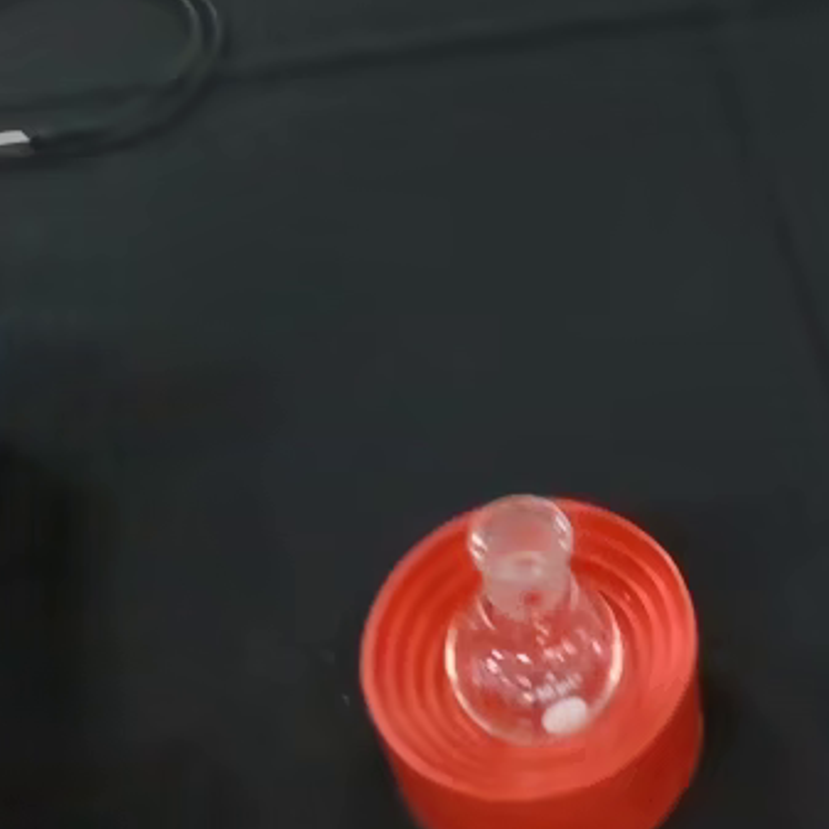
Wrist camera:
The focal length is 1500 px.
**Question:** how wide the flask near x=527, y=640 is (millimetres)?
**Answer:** 44 mm

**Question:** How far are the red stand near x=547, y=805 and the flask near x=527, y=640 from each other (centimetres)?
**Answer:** Looks like 4 cm.

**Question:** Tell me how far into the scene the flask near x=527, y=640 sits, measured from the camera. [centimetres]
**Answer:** Looks like 41 cm.

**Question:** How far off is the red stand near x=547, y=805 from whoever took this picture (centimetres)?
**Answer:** Close to 39 cm.

